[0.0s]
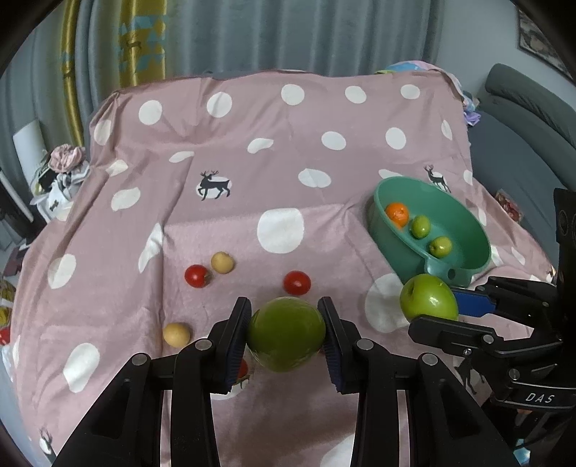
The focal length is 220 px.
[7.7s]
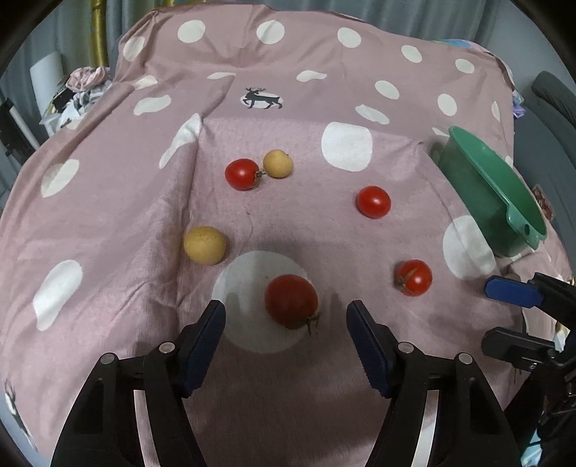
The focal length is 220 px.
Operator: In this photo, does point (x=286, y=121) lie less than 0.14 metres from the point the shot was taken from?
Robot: no
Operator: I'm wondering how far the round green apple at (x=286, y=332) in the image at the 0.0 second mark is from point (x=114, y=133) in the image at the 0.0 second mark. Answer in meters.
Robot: approx. 0.635 metres
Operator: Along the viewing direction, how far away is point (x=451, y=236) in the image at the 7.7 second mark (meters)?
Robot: approx. 0.177 metres
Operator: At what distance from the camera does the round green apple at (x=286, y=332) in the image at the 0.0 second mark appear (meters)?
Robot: approx. 0.083 metres
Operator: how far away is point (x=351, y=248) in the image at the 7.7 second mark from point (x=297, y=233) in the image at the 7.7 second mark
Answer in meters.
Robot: approx. 0.044 metres
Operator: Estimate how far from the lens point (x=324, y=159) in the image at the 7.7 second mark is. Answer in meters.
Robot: approx. 0.225 metres
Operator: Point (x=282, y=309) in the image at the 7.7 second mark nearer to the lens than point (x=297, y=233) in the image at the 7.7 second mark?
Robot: yes
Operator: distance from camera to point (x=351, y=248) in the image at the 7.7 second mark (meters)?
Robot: approx. 0.169 metres
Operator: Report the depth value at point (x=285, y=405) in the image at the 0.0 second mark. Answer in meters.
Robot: approx. 0.166 metres
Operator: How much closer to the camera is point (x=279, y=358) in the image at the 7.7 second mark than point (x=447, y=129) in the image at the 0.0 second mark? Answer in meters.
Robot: 0.368 metres
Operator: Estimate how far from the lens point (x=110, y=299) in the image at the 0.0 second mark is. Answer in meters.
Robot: approx. 0.214 metres
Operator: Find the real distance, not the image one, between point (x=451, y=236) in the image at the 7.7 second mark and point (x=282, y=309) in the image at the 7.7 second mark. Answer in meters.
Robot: approx. 0.183 metres
